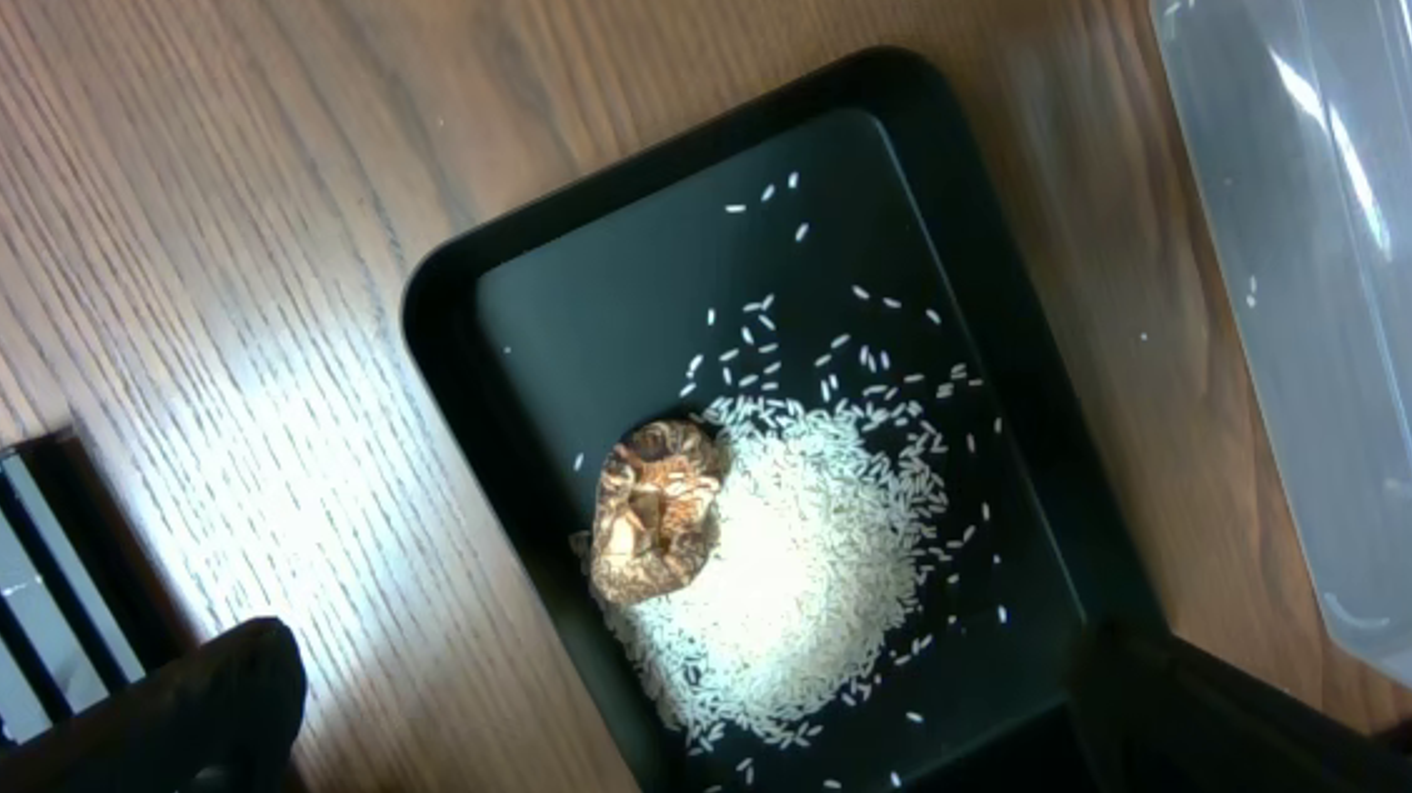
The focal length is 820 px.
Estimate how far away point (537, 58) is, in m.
0.28
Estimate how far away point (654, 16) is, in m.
0.28
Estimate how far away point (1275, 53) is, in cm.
25.3
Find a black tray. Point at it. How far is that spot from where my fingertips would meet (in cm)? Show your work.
Where the fingertips would meet: at (678, 657), depth ≈ 9.5 cm
Black tray: at (562, 301), depth ≈ 28.5 cm
Ahead = object depth − fingertip depth = 28.5 − 9.5 = 19.0 cm
Right of the fingertips ≈ -4.2 cm
Down from the fingertips ≈ -5.8 cm
Total distance = √(ahead² + right² + down²) = √(19.0² + (-4.2)² + (-5.8)²) = 20.3 cm
